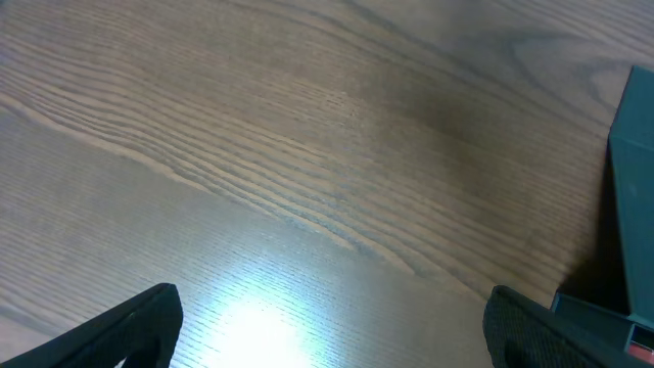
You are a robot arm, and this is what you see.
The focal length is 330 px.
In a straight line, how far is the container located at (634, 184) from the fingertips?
13.7in
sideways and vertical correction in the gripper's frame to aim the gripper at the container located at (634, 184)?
right by 11.0in / down by 2.3in
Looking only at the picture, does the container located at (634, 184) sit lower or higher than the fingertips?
higher
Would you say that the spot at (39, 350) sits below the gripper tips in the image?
yes
